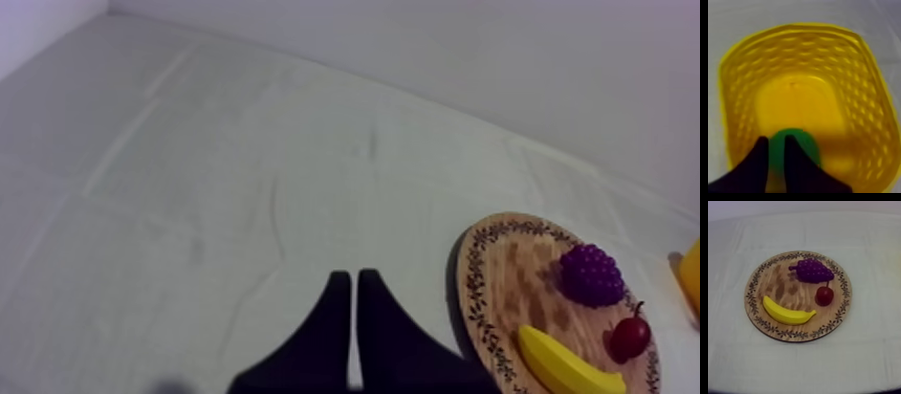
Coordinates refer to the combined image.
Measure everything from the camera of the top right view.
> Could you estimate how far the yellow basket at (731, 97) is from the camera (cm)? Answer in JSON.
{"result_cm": 21.8}
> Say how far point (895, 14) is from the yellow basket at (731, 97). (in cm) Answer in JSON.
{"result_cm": 40.2}
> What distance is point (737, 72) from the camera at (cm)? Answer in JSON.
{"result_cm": 23.7}
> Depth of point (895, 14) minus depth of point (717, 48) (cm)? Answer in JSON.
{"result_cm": 7.8}
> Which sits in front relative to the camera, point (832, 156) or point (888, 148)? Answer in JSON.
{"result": "point (888, 148)"}
